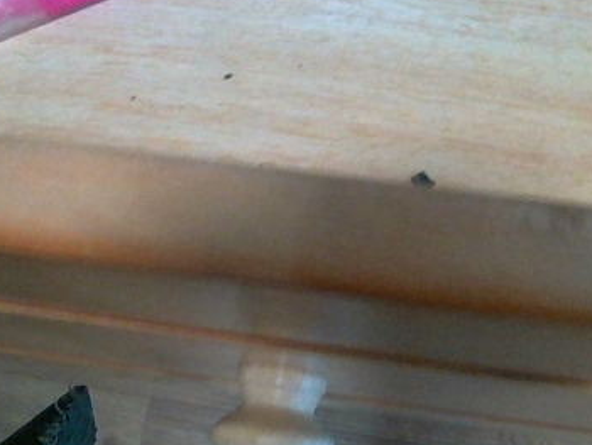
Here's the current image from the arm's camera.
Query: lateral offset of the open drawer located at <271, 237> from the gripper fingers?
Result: 1.1 cm left.
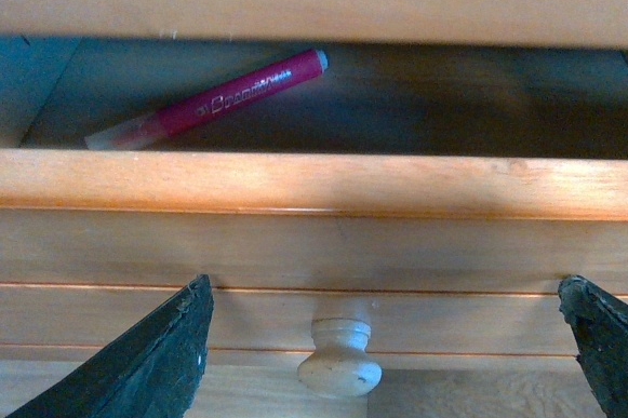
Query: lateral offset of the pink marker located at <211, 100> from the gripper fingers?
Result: 7.6 cm left.
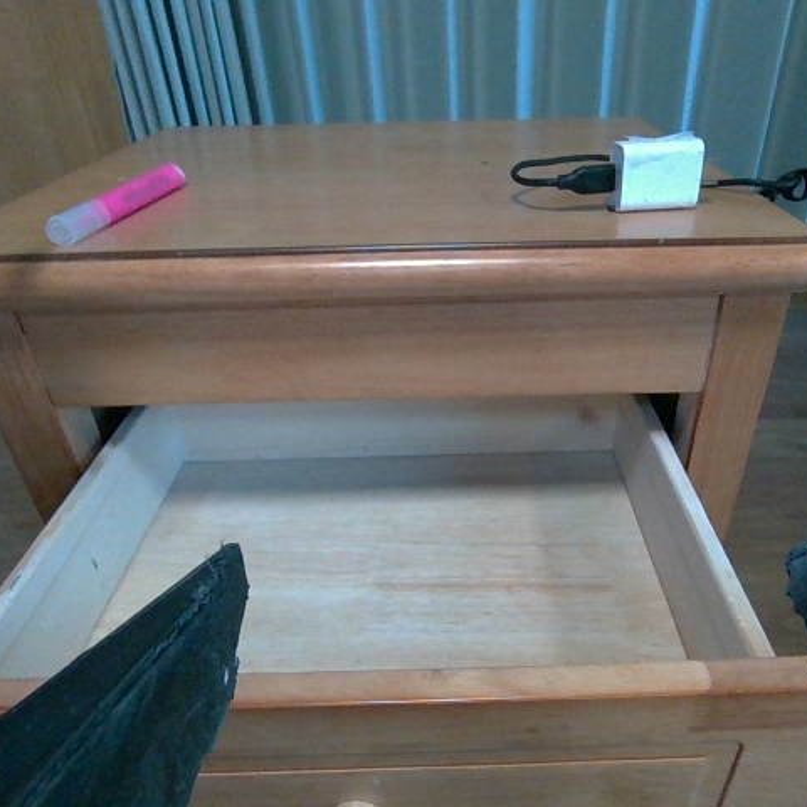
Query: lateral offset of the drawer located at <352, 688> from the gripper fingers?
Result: 4.4 cm left.
